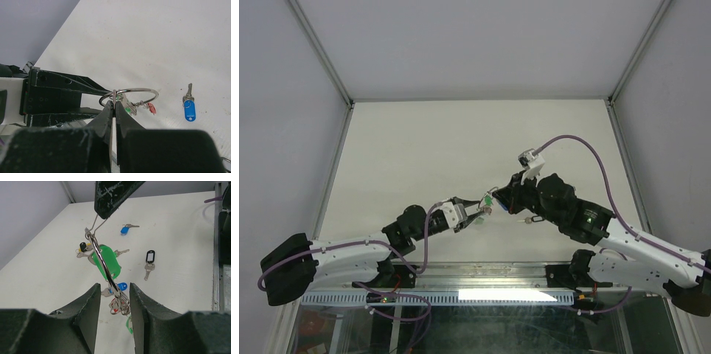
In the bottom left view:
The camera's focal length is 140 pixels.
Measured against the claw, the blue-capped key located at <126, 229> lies right.
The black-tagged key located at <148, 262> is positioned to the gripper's right.
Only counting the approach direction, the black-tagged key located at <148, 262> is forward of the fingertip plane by 16.9 centimeters.
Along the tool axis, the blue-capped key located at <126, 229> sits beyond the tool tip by 33.5 centimeters.
